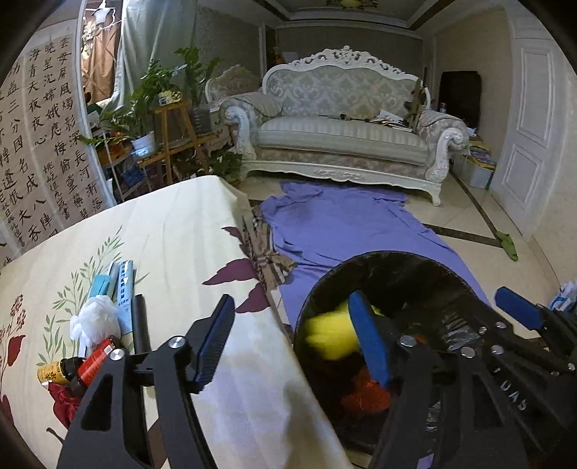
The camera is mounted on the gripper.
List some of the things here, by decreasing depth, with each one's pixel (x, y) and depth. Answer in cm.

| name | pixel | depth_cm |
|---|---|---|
| white ornate sofa | [308, 114] | 181.5 |
| green potted plant | [224, 163] | 146.7 |
| purple cloth | [320, 227] | 125.5 |
| green potted plant | [197, 73] | 99.1 |
| green potted plant | [130, 121] | 91.7 |
| green potted plant | [156, 82] | 88.6 |
| black trash bin | [423, 297] | 30.6 |
| black stick | [141, 341] | 13.5 |

